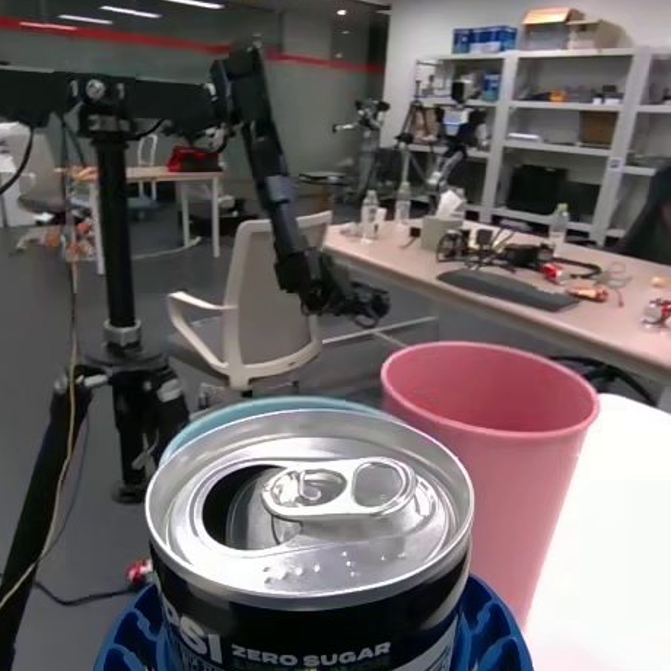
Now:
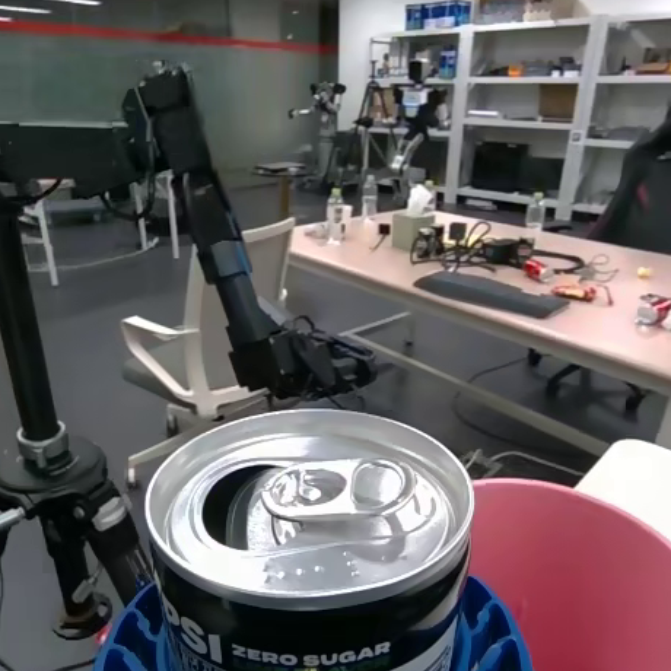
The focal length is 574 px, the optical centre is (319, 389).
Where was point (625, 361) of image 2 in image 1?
[624, 350]
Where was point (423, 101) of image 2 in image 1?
[464, 120]
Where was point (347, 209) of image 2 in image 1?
[381, 211]
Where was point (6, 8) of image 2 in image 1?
[71, 17]
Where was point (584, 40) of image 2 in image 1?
[627, 69]
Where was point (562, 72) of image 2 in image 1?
[603, 99]
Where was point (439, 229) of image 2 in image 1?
[466, 232]
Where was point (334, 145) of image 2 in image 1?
[375, 160]
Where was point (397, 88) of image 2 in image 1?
[439, 107]
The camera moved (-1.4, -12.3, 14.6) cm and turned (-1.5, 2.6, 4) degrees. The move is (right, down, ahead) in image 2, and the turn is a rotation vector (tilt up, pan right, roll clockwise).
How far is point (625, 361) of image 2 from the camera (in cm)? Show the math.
In image 1: (624, 350)
Lens distortion: small
With the camera's turn undone = (624, 350) rotated by (1.5, -2.6, -4) degrees = (588, 316)
Shift in y = 316 - 361 = -45 px
Pixels from centre = 316 - 389 = -73 px
Depth = (focal length * move down - pixels from centre * move ahead) / shift = (574 * (-12.3) - (-73) * 14.6) / (-45) = (-7060.2 - (-1065.8)) / (-45) = -5994.4 / (-45) = 133.2 cm
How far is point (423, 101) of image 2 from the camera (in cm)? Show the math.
In image 1: (464, 120)
Lens distortion: small
With the camera's turn undone = (464, 120) rotated by (1.5, -2.6, -4) degrees = (419, 96)
Shift in y = 96 - 101 = -5 px, too small to triangulate
Estimated depth ~ 526.2 cm
